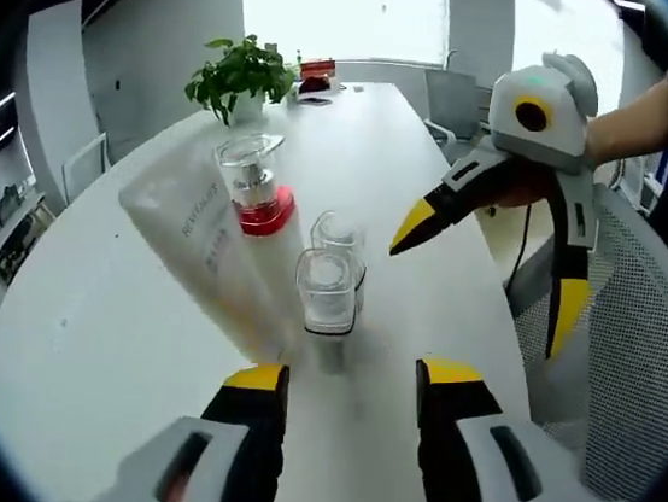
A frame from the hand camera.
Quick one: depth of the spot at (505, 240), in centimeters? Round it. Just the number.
140
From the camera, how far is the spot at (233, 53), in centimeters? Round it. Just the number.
60
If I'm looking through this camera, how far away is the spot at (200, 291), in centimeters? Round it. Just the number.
10
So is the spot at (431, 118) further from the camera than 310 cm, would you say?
no
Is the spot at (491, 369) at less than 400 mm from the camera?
yes
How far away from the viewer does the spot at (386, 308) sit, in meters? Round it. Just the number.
0.24
